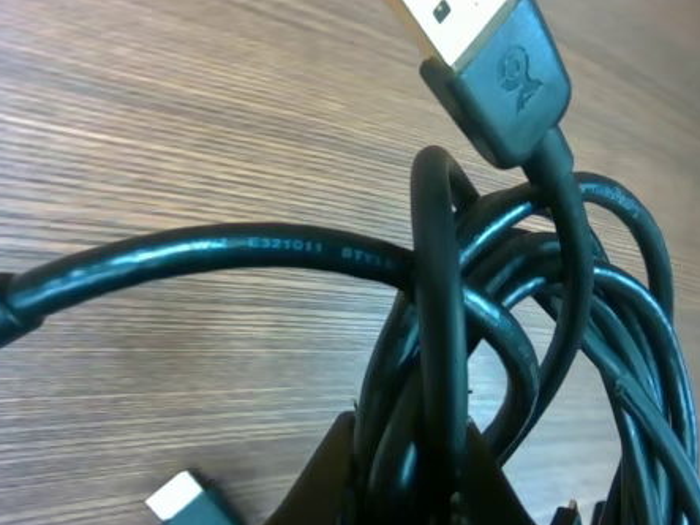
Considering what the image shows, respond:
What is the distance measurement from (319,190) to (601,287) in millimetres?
133

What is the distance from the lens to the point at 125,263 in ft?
0.250

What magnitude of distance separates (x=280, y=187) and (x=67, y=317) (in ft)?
0.280

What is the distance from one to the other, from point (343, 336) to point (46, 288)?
0.148m

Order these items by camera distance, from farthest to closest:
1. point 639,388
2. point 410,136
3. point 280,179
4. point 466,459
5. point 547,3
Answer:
point 547,3 → point 410,136 → point 280,179 → point 639,388 → point 466,459

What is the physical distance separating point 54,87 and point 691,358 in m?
0.403

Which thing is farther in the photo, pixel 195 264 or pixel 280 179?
pixel 280 179

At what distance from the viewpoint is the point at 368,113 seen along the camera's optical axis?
228 millimetres

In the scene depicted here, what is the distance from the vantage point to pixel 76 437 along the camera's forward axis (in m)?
0.172

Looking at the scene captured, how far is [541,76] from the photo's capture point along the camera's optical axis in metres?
0.081

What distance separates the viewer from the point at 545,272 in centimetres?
9.6

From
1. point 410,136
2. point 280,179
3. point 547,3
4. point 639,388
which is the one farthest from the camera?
point 547,3

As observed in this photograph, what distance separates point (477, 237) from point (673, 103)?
0.359 meters

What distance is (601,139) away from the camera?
0.308 meters

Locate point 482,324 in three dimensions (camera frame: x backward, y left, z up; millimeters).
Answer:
(-83, -22, -10)

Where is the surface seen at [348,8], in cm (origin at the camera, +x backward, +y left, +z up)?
(-22.6, 0.0, 11.2)

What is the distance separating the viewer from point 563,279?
97 millimetres

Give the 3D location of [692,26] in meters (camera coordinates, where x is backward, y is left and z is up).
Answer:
(-0.372, -0.269, 0.186)

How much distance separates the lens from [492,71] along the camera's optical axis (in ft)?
0.255

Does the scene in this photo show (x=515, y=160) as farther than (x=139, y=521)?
No

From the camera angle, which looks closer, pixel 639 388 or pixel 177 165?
pixel 639 388

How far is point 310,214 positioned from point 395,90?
7.4 cm

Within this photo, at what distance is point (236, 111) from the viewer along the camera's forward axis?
0.659 ft
